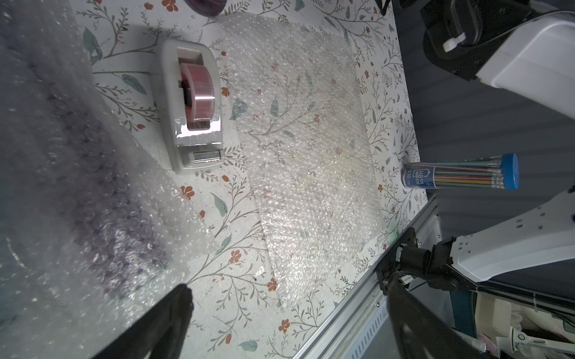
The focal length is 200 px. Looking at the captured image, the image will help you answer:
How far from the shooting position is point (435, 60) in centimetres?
20.5

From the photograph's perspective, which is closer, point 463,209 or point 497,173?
point 497,173

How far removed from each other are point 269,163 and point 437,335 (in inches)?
9.86

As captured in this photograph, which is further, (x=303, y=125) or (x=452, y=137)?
(x=452, y=137)

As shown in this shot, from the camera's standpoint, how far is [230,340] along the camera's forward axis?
0.812 ft

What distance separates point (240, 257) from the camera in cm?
26.0

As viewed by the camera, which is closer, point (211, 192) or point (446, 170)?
point (211, 192)

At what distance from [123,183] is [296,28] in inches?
13.12

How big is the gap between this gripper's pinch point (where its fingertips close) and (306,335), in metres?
0.29

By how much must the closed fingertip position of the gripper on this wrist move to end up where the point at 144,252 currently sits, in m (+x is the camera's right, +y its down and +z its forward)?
(-0.112, 0.004, 0.062)

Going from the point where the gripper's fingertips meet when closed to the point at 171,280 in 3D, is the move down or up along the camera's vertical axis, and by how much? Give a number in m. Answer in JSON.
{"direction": "down", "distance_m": 0.030}

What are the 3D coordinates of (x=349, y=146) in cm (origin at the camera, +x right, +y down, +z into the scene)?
(12.7, -6.3, 41.0)

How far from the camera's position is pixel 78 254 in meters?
0.13

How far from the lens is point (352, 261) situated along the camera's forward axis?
40.1 cm

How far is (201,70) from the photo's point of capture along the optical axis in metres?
0.18

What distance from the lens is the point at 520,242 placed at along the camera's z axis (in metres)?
0.29

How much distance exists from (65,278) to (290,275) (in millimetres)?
243

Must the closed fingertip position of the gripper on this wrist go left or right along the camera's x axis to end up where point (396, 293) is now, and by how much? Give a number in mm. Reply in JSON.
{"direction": "right", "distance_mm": 47}

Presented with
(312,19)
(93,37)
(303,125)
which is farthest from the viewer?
(312,19)

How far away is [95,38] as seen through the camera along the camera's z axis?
186 millimetres

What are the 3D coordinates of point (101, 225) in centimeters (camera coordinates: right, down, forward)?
(-12.9, 3.0, 13.9)

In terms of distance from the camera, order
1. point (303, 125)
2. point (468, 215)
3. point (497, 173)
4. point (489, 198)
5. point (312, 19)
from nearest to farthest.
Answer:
point (303, 125), point (312, 19), point (497, 173), point (489, 198), point (468, 215)

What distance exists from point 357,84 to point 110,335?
1.653 feet

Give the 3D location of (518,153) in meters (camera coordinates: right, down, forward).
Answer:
(0.590, -0.062, 0.512)

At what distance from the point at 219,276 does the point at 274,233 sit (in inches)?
3.49

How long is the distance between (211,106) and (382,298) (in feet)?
1.64

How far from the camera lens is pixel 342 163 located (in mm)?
394
